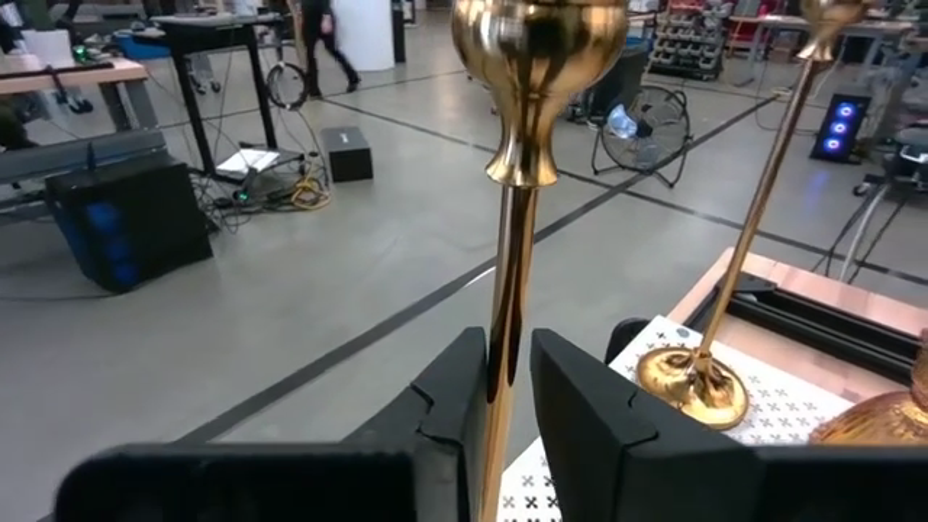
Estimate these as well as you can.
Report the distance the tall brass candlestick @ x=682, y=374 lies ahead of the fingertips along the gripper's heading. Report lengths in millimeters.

Approximately 151 millimeters

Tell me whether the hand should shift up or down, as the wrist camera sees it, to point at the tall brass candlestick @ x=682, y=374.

Down

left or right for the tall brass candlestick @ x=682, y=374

Right

